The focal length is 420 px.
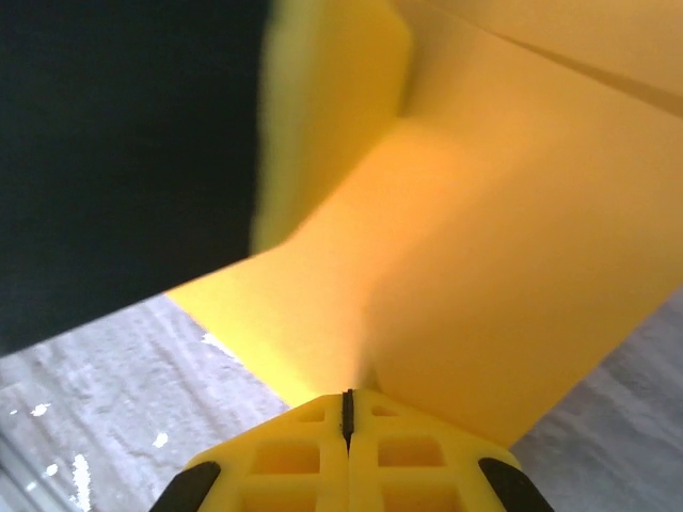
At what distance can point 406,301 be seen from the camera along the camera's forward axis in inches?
3.28

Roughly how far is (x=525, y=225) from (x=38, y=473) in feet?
0.910

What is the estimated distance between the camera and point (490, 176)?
70mm

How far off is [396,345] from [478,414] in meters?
0.021

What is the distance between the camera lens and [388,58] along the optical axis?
0.061 m

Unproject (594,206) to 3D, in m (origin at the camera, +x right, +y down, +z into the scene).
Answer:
(0.038, -0.008, 0.063)

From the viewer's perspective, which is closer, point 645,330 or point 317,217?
point 645,330

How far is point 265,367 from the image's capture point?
11.0 centimetres

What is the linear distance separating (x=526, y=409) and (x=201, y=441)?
0.346 ft

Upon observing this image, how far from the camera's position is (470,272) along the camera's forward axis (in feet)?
0.247

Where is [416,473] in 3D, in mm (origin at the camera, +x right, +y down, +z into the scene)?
(11, 31, 60)

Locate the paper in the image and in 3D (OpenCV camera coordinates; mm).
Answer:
[502, 245], at (27, -2, 71)

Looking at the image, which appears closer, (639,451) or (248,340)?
(639,451)

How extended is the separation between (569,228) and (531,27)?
1.23 inches

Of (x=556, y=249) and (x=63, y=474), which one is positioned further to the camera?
(x=63, y=474)

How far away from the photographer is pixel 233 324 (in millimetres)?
113

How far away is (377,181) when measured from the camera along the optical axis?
8.1 centimetres

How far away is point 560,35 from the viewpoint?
6.1cm
